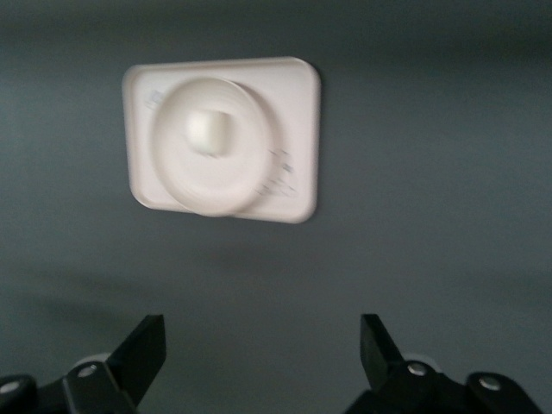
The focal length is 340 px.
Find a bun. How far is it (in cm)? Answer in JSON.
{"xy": [207, 131], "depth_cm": 47.5}
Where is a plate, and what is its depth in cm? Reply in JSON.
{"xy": [172, 165], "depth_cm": 52.1}
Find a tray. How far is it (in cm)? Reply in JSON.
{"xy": [297, 95], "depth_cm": 44.1}
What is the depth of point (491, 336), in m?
0.434
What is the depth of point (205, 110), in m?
0.480
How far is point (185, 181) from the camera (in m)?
0.520
